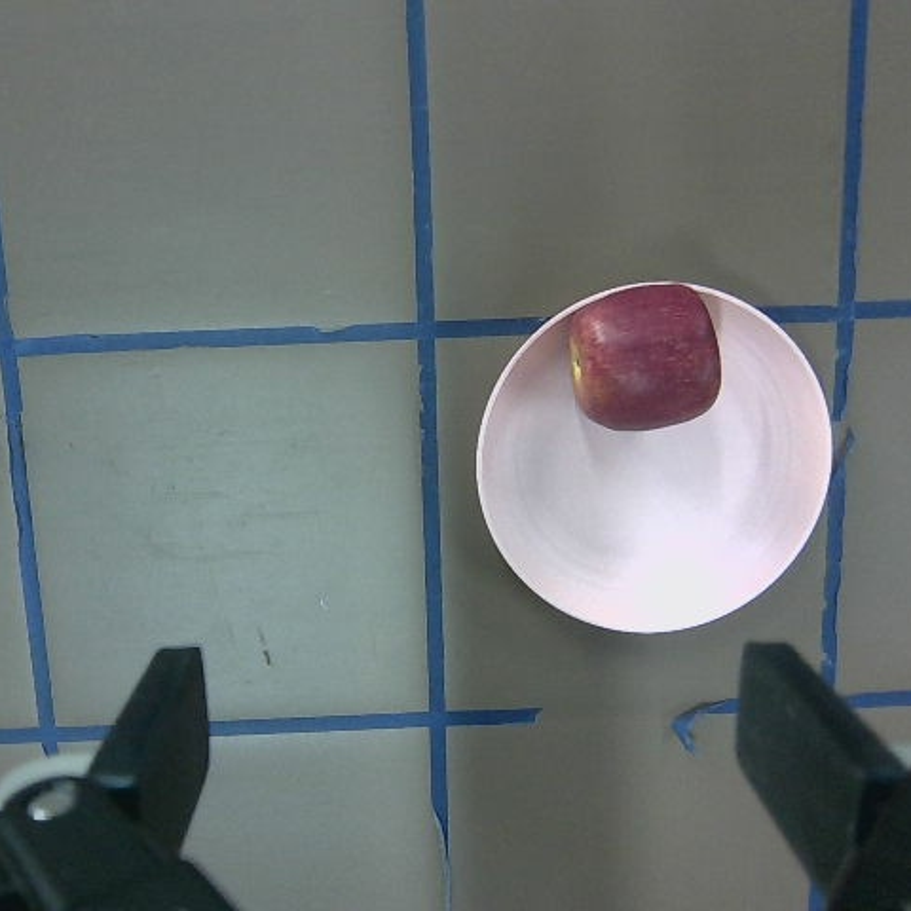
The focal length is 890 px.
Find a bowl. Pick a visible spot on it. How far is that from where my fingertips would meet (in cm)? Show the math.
Where the fingertips would meet: at (470, 667), depth ≈ 15.9 cm
Bowl: at (638, 530), depth ≈ 52.2 cm
Ahead = object depth − fingertip depth = 52.2 − 15.9 = 36.3 cm
Right of the fingertips ≈ 12.5 cm
Down from the fingertips ≈ 0.7 cm
Distance = √(ahead² + right² + down²) = √(36.3² + 12.5² + 0.7²) = 38.4 cm
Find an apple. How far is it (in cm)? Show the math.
Position in the image: (642, 342)
Edges: (572, 370), (718, 345)
Size in the image = √((718 − 572)² + (370 − 345)²) = 148 px
Physical size ≈ 7.1 cm
Distance = focal length × physical size / size in the image = 890 × 7.1 / 148 = 42.7 cm
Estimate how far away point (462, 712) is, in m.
0.55
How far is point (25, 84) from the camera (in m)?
0.48
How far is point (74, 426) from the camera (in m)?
0.51
